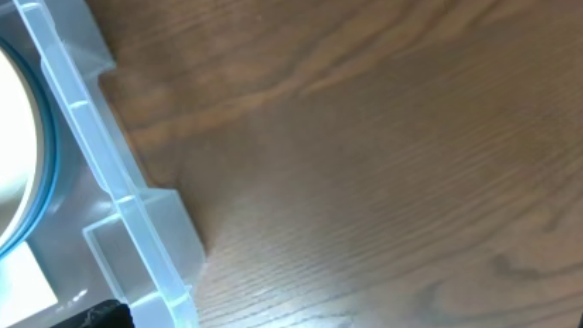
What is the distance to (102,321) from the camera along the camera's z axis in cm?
9.0

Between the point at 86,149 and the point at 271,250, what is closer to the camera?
the point at 86,149

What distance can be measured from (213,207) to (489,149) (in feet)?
0.73

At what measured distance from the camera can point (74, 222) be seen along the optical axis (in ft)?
1.19

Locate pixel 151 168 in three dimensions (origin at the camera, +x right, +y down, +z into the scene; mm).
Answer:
(-105, 4, 365)

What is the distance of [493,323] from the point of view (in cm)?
35.4

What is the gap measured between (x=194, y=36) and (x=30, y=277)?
8.57 inches

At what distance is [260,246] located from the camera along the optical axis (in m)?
0.36

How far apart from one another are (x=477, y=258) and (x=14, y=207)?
34.2cm

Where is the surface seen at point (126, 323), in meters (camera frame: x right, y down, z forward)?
(-0.033, 0.033, 0.097)

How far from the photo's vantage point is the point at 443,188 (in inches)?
13.93

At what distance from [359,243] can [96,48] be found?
236mm

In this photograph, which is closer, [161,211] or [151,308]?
[161,211]

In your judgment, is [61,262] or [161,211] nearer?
[161,211]

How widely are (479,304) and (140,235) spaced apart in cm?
26.8

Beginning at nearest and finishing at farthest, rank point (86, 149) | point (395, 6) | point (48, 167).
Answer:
point (86, 149)
point (48, 167)
point (395, 6)

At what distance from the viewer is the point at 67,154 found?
0.36 metres

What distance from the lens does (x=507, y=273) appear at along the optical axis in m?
0.35

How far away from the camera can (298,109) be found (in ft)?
1.18

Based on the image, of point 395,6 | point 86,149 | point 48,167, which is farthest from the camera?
point 395,6

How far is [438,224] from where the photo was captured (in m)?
0.35

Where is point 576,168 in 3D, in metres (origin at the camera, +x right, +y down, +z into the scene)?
(0.233, 0.004, 0.348)

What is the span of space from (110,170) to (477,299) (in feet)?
0.94
